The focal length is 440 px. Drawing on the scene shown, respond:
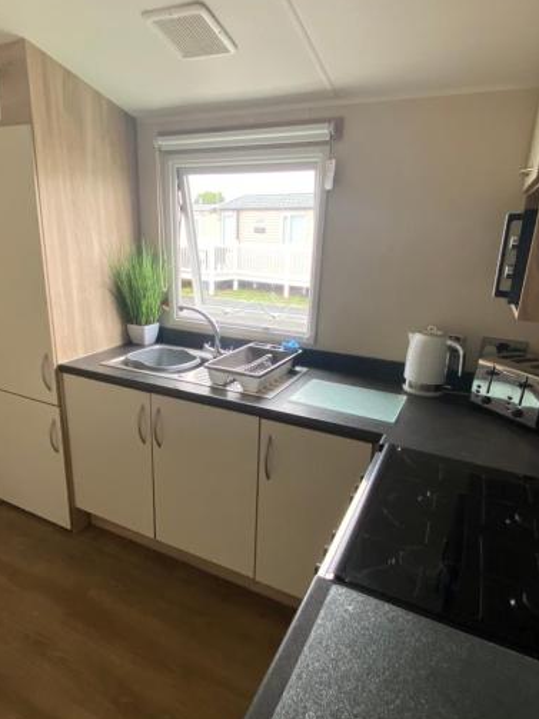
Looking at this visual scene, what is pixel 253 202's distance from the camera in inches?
91.0

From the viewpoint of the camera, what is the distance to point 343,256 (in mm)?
2099

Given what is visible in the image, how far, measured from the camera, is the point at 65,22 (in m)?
1.61

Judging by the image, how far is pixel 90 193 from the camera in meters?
2.13

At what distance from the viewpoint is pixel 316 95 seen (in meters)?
1.94

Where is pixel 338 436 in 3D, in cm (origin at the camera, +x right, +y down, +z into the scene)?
(24, 28, 159)

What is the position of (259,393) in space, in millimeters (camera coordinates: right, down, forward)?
(-48, 145, 1838)

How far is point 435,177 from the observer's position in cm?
189

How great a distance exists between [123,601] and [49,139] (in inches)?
80.5

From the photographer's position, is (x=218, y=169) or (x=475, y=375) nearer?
(x=475, y=375)

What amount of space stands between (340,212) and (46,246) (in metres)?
1.33

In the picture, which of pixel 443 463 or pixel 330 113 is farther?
pixel 330 113

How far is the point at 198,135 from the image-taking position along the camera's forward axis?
2.24 meters

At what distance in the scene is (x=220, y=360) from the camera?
2.07m

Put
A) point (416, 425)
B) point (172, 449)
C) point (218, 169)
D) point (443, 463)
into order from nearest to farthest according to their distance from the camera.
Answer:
point (443, 463) < point (416, 425) < point (172, 449) < point (218, 169)

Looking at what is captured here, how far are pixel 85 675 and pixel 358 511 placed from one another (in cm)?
131

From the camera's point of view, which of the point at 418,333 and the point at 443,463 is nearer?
the point at 443,463

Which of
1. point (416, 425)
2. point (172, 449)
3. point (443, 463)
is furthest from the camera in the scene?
point (172, 449)

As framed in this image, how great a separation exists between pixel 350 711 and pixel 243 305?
207cm

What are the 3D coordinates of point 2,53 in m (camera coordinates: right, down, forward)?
(-1.10, -1.25, 1.77)

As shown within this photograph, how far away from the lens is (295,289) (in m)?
2.30

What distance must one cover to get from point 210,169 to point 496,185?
135 centimetres

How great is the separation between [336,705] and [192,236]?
7.49 feet
